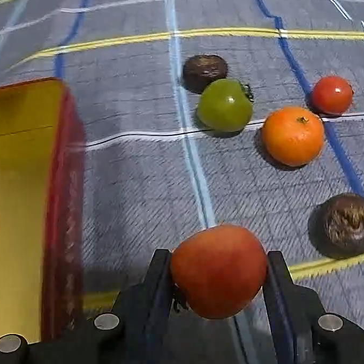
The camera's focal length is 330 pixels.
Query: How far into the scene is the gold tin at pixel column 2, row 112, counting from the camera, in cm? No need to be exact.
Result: 20cm
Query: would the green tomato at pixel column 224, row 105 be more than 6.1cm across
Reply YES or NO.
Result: NO
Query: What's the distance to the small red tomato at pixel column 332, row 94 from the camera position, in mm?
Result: 228mm
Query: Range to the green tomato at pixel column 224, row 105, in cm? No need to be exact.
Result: 21cm
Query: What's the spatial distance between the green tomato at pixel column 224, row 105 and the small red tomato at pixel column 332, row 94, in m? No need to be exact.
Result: 0.08m
